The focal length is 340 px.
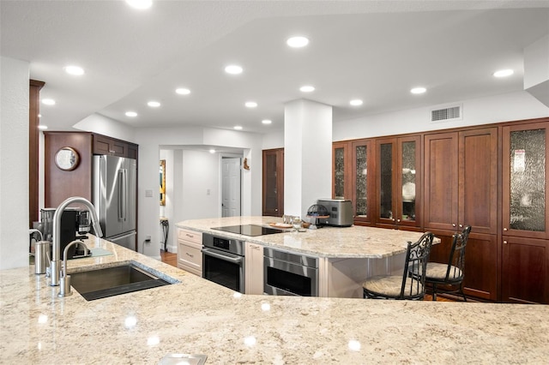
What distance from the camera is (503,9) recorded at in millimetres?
1841

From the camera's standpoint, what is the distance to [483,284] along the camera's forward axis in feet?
12.3

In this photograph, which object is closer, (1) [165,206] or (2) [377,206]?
(2) [377,206]

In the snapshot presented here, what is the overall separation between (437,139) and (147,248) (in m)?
4.86

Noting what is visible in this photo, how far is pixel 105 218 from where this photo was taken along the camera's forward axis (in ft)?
15.4

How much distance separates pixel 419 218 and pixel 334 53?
2679 millimetres

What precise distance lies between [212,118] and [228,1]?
368 cm

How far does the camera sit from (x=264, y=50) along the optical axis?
241cm

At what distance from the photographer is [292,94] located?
363cm

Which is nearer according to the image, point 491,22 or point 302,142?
point 491,22

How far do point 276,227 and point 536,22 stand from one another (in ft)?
8.75

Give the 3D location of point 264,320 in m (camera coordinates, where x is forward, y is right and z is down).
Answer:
(1.15, -0.03, 0.47)

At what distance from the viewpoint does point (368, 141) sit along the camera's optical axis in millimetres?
4785

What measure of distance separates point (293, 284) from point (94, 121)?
366 centimetres

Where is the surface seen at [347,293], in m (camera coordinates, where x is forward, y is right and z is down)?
(2.56, 0.56, 0.85)

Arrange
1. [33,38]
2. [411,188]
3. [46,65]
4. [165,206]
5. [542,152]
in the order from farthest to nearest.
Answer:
[165,206] > [411,188] > [542,152] > [46,65] > [33,38]

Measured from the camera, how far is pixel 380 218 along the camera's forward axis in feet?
15.2

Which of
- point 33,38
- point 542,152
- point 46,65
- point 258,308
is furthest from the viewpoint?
point 542,152

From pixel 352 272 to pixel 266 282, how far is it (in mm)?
759

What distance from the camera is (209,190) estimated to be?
7.41 m

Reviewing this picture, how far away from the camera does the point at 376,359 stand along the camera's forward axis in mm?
883

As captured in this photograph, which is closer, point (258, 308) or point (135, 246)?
point (258, 308)

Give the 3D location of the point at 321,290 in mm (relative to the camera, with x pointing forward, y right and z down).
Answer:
(2439, 339, 786)
